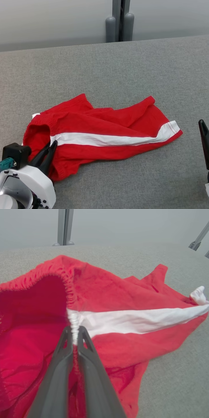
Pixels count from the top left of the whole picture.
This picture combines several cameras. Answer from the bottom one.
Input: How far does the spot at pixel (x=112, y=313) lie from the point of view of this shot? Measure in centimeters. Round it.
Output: Approximately 14 cm
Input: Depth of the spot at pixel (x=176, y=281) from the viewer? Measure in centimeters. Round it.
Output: Approximately 35 cm
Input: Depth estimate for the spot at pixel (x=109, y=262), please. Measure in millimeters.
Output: Approximately 334 mm
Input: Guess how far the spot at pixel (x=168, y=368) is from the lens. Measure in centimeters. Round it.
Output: Approximately 19 cm
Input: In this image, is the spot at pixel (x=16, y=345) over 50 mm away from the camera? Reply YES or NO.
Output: YES
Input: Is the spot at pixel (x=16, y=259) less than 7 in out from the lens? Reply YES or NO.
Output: NO
